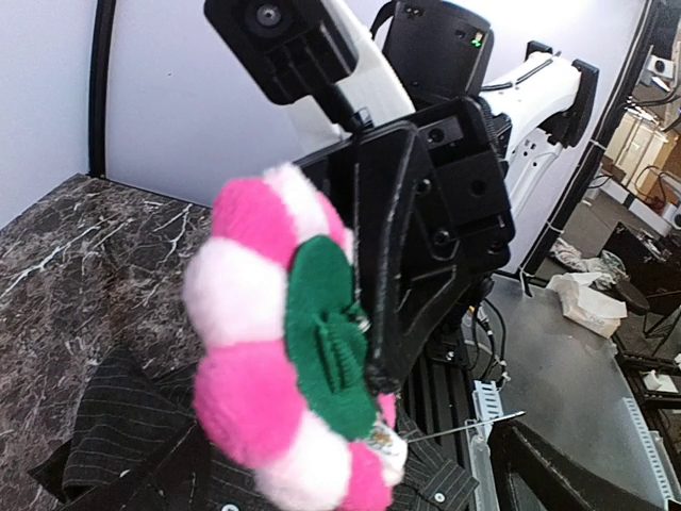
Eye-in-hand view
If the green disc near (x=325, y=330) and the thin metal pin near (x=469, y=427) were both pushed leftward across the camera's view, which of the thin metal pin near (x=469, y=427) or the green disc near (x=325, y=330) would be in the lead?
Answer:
the green disc
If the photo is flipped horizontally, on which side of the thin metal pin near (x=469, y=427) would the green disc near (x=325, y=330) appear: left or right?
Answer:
right
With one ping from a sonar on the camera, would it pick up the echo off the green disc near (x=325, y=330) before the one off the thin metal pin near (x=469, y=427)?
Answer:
yes
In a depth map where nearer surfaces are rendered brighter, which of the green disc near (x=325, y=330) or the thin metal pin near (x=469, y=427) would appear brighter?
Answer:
the green disc
